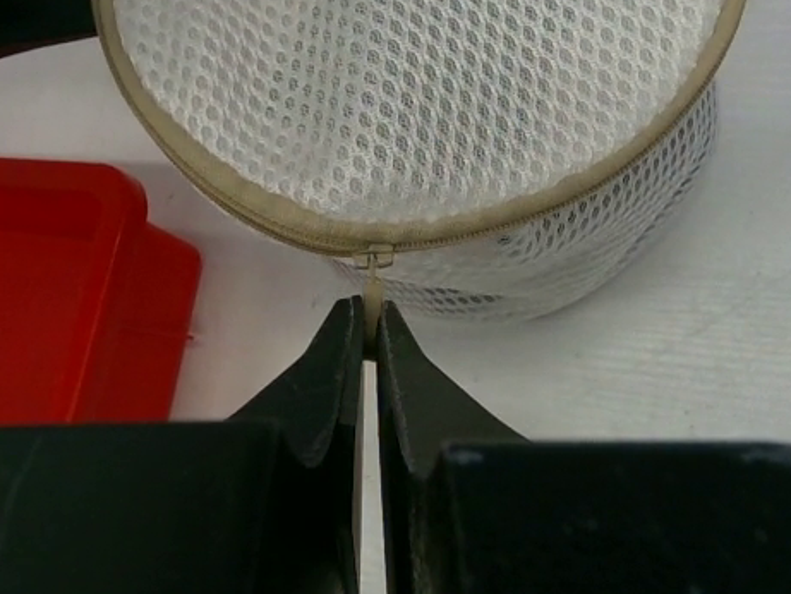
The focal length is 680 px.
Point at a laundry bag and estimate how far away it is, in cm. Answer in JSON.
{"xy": [429, 19], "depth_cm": 15.4}
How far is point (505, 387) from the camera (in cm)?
26.1
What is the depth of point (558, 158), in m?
0.150
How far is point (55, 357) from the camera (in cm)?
33.9
